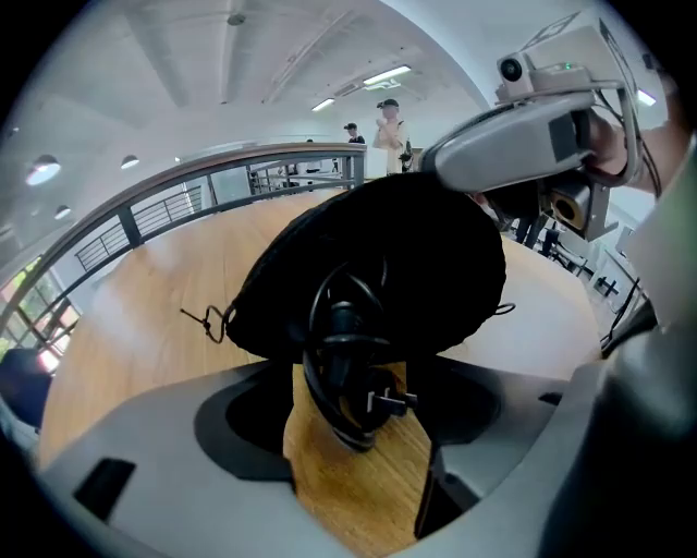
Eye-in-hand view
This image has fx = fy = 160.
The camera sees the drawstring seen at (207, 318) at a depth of 14.5 centimetres.
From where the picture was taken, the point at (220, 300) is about 16.8 centimetres away.
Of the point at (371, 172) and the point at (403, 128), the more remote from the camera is the point at (403, 128).
